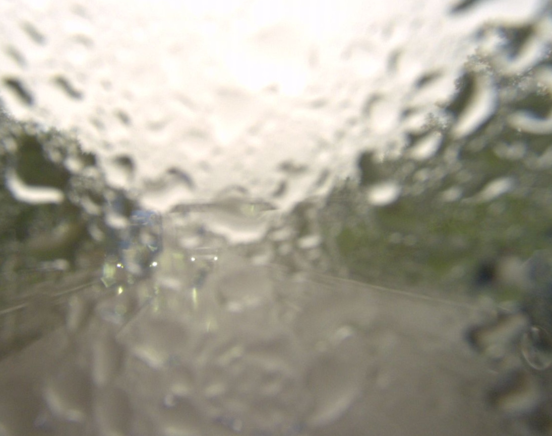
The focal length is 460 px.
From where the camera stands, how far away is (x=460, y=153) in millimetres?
70001

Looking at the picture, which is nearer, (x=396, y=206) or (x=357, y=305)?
(x=357, y=305)

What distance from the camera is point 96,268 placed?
35929mm

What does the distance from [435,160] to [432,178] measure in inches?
274

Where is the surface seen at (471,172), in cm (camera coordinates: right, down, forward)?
(2081, -478, 5662)

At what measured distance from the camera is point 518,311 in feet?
18.4

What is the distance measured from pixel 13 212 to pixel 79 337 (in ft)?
121

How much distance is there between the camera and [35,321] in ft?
33.3

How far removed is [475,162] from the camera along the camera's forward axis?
56366mm

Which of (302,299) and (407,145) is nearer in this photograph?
(302,299)

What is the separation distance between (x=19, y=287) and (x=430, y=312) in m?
19.3

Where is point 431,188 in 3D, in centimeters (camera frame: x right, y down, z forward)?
(2171, -403, 7314)

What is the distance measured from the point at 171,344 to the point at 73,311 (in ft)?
21.0

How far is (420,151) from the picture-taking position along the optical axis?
78177 millimetres

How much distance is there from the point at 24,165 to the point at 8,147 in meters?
6.52

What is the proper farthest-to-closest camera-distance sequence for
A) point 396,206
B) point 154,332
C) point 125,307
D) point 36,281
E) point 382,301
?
point 396,206 > point 36,281 > point 125,307 > point 382,301 > point 154,332

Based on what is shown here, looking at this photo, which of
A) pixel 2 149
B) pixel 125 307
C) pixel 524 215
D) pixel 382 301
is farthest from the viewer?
pixel 2 149

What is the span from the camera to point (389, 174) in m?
79.7

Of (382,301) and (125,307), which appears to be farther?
(125,307)

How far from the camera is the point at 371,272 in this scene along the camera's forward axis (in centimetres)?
1923

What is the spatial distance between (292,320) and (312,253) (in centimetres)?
1875

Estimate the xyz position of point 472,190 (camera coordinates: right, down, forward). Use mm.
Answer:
(22262, -2980, 59990)

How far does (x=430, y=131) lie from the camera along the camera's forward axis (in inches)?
2911
